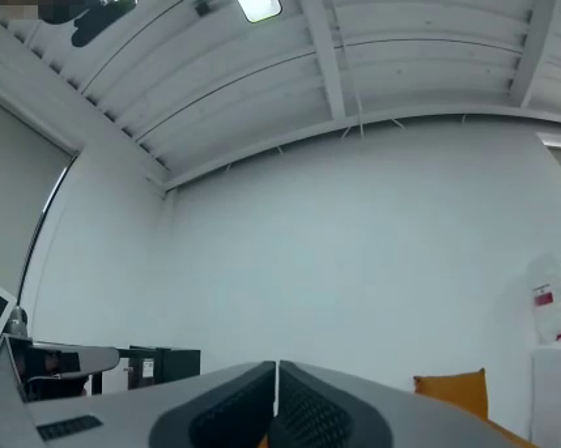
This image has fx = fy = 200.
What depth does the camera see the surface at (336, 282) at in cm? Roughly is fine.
111
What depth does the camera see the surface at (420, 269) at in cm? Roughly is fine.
98
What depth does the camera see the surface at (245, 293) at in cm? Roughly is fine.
126
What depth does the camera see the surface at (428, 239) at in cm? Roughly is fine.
104
